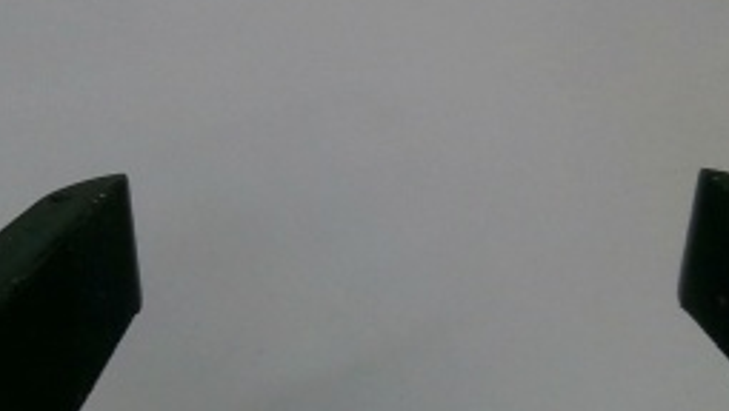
**Question:** Compare the surface at <616, 406> with the surface at <504, 178>: which one is closer to the camera? Format: JSON
**Answer:** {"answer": "surface at <616, 406>"}

**Question:** In terms of distance to the camera, which is greater: the surface at <636, 127> or the surface at <110, 169>? Format: JSON
**Answer:** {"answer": "surface at <636, 127>"}

**Question:** From the camera, how far is the surface at <395, 67>? Report lengths in inches. Format: JSON
**Answer:** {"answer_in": 11.3}

**Question:** I'd like the distance from the camera to the surface at <350, 406>. Report lengths in inches. Format: JSON
**Answer:** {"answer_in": 6.6}

**Question:** how far away is the surface at <38, 195> from the camera in this shot
Report lengths in inches. Format: JSON
**Answer:** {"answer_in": 8.0}

